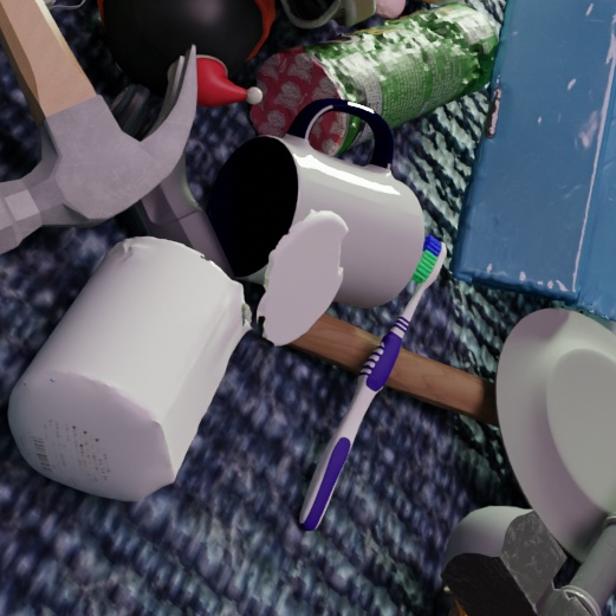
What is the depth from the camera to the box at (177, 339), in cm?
50.1
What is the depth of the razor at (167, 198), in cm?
56.5
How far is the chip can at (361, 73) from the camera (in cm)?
73.2
